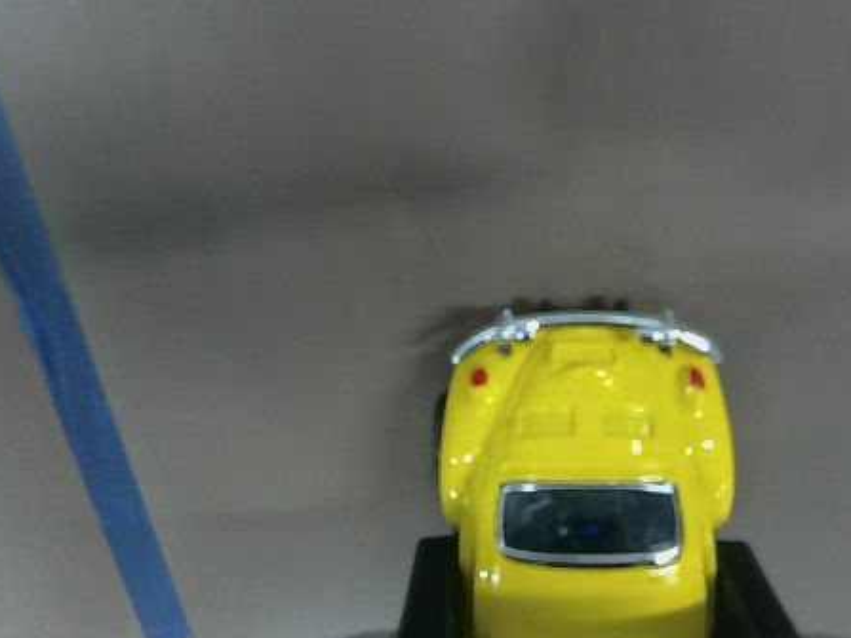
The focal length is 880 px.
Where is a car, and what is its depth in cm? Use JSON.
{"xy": [589, 458], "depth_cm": 12.2}
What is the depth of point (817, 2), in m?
0.122
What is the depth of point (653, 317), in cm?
14.1
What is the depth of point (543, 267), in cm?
14.1
